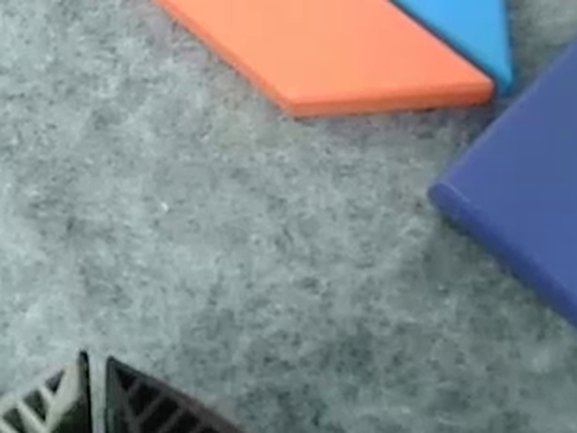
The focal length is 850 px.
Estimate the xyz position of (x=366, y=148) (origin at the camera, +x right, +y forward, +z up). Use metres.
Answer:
(0.014, 0.158, 0.012)

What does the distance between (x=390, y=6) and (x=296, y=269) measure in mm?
49

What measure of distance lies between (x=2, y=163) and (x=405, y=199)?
7.4cm

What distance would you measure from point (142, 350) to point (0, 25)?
69mm

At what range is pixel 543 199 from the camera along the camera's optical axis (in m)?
0.15

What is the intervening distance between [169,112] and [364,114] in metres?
0.04

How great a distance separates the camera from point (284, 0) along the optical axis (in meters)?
0.16

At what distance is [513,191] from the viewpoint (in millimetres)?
147

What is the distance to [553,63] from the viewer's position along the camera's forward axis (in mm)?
155

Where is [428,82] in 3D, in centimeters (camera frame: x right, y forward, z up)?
(2.3, 15.1, 2.3)

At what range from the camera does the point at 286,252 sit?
0.15 meters

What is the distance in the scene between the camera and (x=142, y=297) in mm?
148

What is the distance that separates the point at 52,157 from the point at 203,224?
3.1 cm

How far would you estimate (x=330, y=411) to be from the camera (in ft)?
0.47

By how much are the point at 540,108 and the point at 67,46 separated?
85 mm

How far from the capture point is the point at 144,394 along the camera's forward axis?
11.9cm

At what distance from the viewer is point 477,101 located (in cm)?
15.4

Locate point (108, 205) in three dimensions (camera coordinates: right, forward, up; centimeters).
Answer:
(-3.2, 15.3, 0.2)
